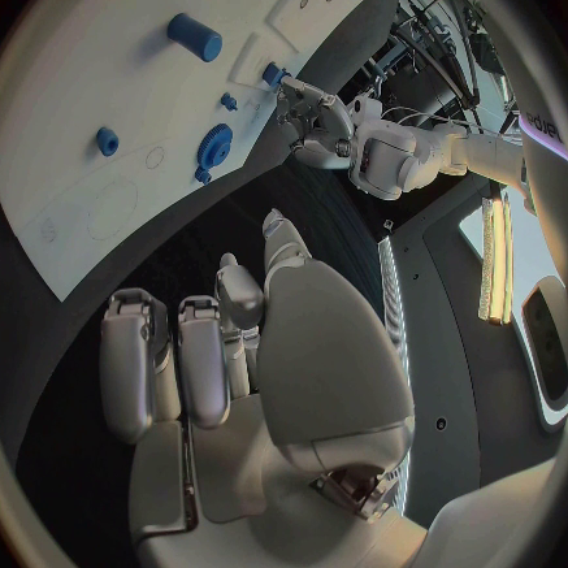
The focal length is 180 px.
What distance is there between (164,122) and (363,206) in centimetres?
313.3

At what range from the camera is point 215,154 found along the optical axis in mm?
206

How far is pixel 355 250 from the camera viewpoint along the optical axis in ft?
6.28

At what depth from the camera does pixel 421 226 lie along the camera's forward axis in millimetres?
2171

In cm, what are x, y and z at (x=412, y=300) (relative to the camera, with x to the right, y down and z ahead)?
(143.0, 14.2, 164.9)

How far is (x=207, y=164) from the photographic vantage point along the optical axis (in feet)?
0.71

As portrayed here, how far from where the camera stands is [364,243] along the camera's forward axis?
227.3 cm

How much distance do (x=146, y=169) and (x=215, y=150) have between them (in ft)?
0.32

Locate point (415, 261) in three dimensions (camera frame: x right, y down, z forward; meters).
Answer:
(1.717, -0.239, 1.926)

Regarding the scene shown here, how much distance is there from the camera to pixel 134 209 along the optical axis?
156 mm

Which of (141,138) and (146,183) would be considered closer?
(141,138)

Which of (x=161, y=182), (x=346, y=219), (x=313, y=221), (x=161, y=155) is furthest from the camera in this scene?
(x=346, y=219)

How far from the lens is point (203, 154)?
19.6 centimetres

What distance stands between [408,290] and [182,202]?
2.23m

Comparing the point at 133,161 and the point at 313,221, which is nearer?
the point at 133,161

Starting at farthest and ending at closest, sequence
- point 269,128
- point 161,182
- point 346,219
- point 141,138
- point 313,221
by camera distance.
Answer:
point 346,219 > point 313,221 > point 269,128 > point 161,182 > point 141,138

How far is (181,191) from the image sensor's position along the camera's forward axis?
9.01 inches

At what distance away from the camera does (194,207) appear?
0.32 meters

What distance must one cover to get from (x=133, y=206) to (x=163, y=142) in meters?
0.07

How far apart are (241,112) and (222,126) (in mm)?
42

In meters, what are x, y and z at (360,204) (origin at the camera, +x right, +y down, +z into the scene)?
(1.305, -1.080, 2.719)

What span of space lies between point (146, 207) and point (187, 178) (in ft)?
0.25
